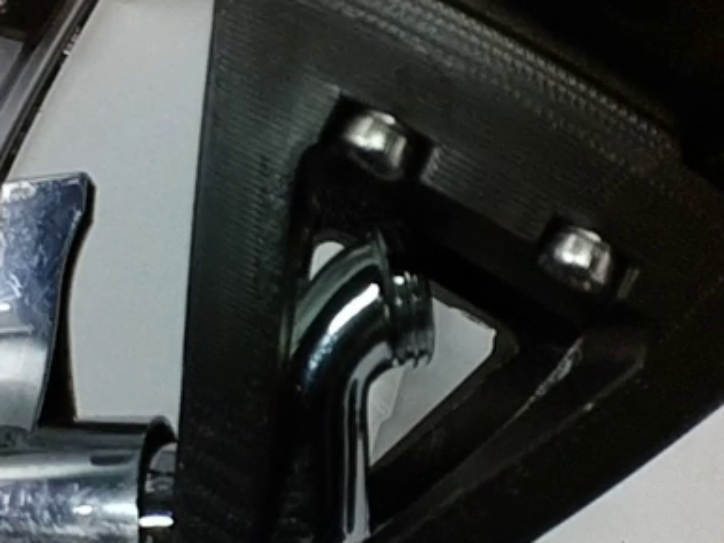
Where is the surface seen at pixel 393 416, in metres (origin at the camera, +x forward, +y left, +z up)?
(0.377, -0.019, -0.086)

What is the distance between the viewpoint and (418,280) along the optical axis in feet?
0.248

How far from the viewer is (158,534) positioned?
0.072 m

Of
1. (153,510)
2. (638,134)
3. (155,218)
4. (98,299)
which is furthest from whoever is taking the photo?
(155,218)

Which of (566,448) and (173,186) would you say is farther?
(173,186)

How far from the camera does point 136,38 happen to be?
1.362ft

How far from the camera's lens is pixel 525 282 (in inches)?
2.59

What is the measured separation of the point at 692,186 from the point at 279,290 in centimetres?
4.0

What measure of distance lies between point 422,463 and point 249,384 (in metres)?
0.029

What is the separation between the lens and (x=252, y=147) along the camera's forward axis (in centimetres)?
6.0

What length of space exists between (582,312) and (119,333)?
1.008 feet

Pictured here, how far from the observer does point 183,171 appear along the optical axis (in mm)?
388

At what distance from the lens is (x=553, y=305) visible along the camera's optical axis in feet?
0.214

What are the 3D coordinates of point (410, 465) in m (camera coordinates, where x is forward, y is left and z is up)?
(0.083, -0.007, -0.025)

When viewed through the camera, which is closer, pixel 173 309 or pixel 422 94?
pixel 422 94

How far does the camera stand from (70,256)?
9.7cm

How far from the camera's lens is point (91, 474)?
7.5cm

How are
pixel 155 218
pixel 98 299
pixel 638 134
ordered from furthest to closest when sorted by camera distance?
pixel 155 218 → pixel 98 299 → pixel 638 134

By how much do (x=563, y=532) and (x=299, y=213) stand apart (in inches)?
16.08

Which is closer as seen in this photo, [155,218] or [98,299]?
[98,299]

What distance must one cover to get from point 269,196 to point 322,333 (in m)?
0.019

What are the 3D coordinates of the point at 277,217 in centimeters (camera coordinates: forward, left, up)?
(6.1, 0.8, 0.5)

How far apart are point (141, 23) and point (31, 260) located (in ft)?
1.268
